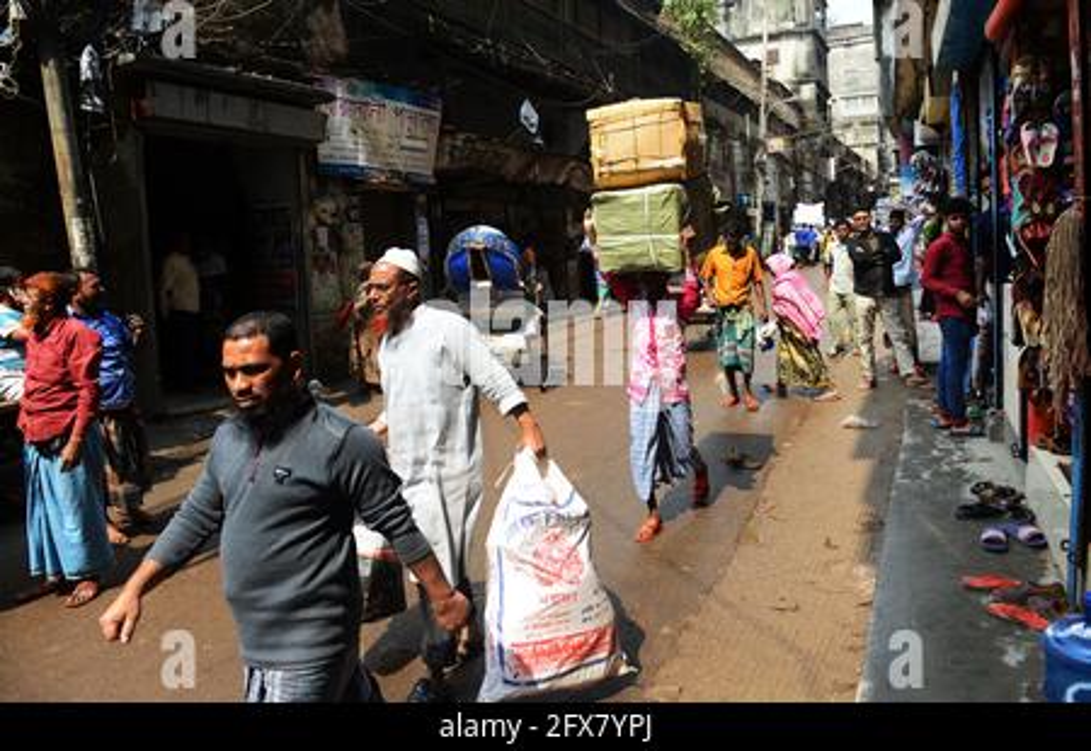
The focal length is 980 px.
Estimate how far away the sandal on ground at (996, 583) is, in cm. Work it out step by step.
Edges: (962, 582), (1022, 582)
Actual size ≈ 27.9 cm
Apparent size = 1022 − 962 = 60 px
Distance from the camera = focal length × actual size / apparent size = 980 × 27.9 / 60 = 455.7 cm
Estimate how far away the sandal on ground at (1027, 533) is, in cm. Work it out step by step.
Edges: (1004, 524), (1047, 543)
Actual size ≈ 24.2 cm
Apparent size = √((1047 − 1004)² + (543 − 524)²) = 47 px
Distance from the camera = focal length × actual size / apparent size = 980 × 24.2 / 47 = 504.6 cm
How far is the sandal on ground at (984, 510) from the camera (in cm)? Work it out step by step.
Edges: (956, 511), (1005, 510)
Actual size ≈ 28.3 cm
Apparent size = √((1005 − 956)² + (511 − 510)²) = 49 px
Distance from the camera = focal length × actual size / apparent size = 980 × 28.3 / 49 = 566.0 cm
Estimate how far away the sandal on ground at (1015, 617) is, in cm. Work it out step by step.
Edges: (988, 603), (1048, 626)
Actual size ≈ 27.0 cm
Apparent size = √((1048 − 988)² + (626 − 603)²) = 64 px
Distance from the camera = focal length × actual size / apparent size = 980 × 27.0 / 64 = 413.4 cm
